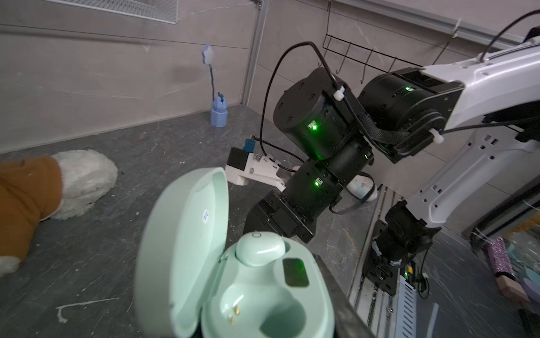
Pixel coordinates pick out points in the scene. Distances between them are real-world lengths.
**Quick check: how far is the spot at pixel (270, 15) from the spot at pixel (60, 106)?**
29 in

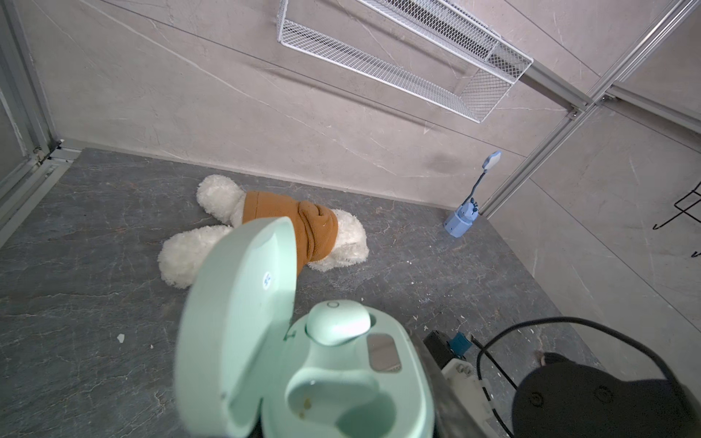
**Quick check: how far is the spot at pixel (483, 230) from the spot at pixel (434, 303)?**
17 in

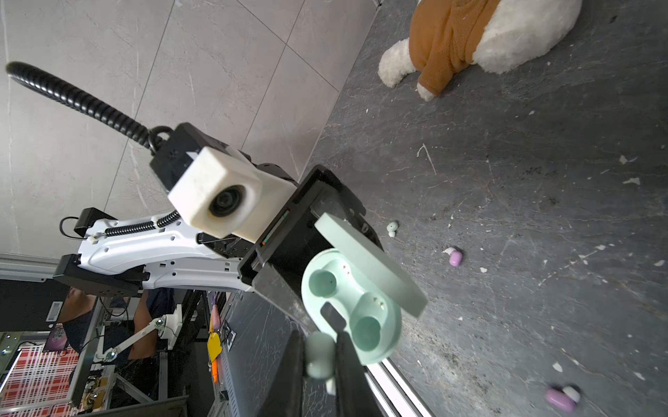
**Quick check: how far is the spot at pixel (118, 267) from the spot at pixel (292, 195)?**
13 in

